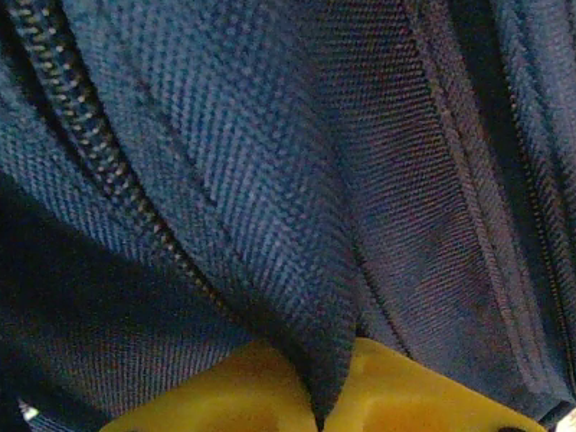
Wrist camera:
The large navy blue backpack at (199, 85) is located 5.7cm from the end effector's fingertips.
